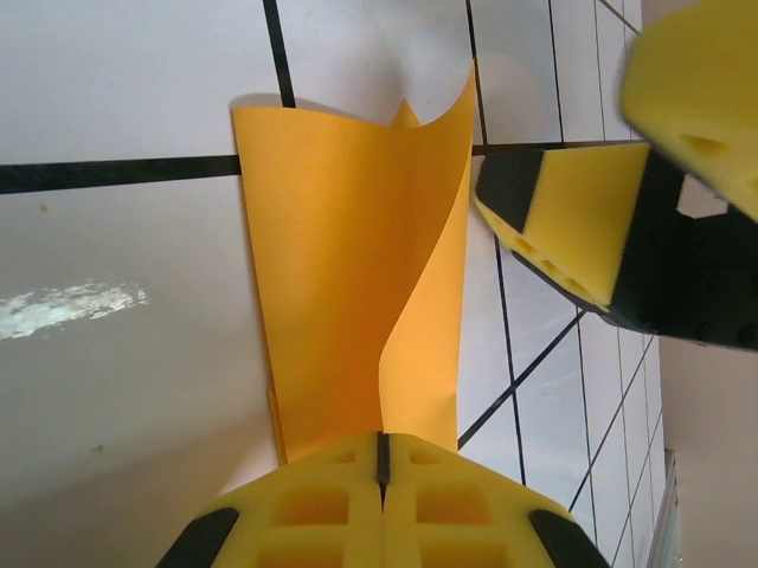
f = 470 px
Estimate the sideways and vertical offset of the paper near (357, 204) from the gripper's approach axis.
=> left 0.3 in, then up 1.5 in
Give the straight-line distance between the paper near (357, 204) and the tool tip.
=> 2.4 in
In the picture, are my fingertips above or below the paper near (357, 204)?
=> below
